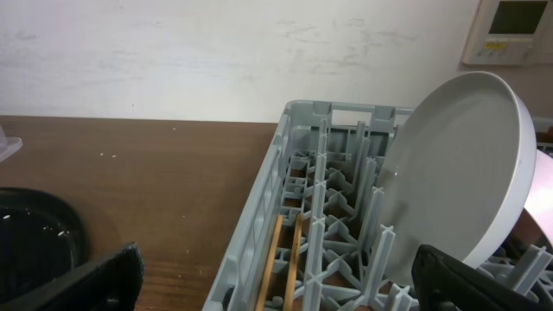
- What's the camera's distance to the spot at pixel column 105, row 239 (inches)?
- That's 12.9 inches.
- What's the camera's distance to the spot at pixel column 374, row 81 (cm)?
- Depth: 57.6 centimetres.
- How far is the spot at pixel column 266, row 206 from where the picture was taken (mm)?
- Close to 266 millimetres.
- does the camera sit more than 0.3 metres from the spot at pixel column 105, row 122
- Yes.
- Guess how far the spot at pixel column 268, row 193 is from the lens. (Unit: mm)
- 274 millimetres from the camera.
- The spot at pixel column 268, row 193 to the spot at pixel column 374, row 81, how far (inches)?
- Approximately 16.3 inches.
